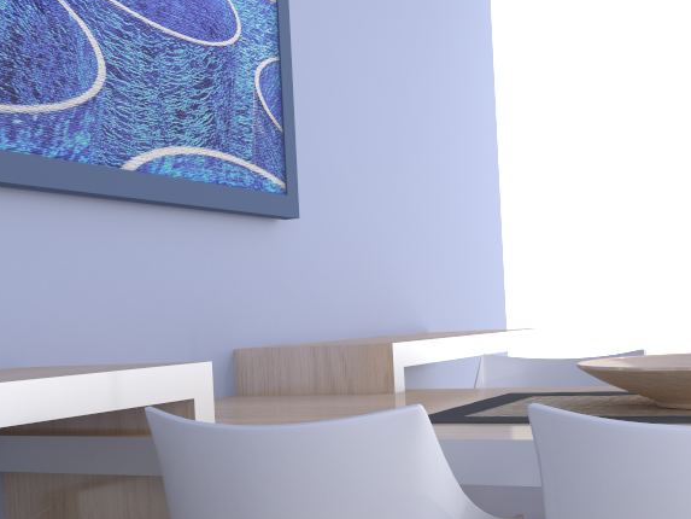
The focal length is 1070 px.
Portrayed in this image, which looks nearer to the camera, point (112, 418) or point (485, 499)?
point (112, 418)

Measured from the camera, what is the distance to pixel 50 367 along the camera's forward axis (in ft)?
6.64

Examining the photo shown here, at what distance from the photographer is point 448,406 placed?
2148 millimetres

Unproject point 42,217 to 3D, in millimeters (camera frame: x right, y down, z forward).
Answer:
(-624, -85, 2220)

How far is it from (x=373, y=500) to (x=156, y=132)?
1351 mm

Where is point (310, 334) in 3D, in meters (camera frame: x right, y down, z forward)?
(-0.10, 0.22, 3.17)

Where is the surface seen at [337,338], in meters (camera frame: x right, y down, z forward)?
(-0.03, 0.25, 3.32)

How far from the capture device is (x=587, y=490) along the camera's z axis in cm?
122

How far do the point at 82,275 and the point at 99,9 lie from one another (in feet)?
1.87

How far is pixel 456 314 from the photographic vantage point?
13.8 feet

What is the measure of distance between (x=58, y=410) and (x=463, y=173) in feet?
9.90

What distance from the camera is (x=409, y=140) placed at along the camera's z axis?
12.8 feet

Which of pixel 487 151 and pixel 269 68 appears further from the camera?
pixel 487 151

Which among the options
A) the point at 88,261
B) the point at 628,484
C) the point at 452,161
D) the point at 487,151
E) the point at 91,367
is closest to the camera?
the point at 628,484

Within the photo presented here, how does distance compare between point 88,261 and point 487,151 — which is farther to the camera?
point 487,151

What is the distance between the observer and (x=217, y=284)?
2763 mm

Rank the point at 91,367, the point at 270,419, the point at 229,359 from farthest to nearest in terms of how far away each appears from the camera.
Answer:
the point at 229,359
the point at 270,419
the point at 91,367

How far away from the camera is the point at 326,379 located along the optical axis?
2678 mm

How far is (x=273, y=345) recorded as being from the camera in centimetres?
297

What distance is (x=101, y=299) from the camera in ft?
7.75

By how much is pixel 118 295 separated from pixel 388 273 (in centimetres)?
143

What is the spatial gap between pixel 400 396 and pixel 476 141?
2.27 meters

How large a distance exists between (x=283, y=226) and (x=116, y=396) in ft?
4.75
